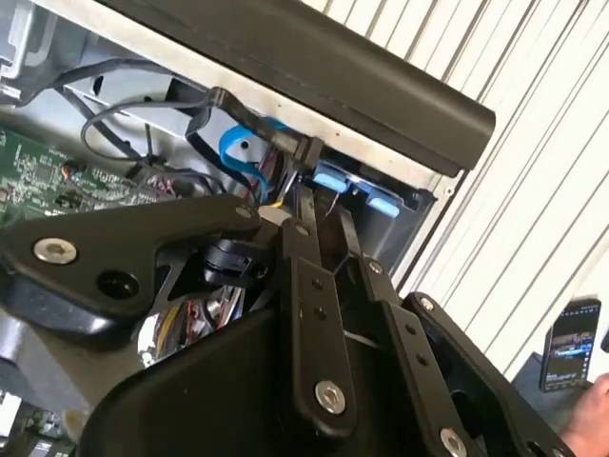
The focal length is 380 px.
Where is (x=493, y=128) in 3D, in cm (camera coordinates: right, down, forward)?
(9.1, -4.8, 17.9)

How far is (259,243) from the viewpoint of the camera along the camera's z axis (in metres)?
0.109

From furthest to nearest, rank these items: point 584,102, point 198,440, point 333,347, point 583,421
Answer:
point 583,421 > point 584,102 > point 333,347 > point 198,440

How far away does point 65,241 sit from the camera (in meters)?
0.070

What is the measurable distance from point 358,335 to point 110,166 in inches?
11.41

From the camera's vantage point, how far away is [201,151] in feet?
0.645

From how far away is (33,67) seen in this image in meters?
0.167

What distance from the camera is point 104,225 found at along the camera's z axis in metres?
0.078

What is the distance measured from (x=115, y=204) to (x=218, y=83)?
20.5cm

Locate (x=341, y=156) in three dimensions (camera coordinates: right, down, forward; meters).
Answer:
(0.019, -0.036, 0.189)

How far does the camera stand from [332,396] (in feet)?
0.211

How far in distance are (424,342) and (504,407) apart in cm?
2.1

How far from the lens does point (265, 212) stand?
0.412ft

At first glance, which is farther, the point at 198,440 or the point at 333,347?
the point at 333,347

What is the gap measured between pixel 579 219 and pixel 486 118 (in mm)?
299

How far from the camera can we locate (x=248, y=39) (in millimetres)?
154

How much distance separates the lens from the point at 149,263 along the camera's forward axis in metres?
0.075

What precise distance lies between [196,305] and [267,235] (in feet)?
0.606

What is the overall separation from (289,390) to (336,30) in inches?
5.96

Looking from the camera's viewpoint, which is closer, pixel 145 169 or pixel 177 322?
pixel 177 322

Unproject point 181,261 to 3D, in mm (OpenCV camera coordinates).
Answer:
(-30, 8, 93)

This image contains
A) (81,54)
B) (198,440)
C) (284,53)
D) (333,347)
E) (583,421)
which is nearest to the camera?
(198,440)

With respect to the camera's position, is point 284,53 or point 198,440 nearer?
point 198,440
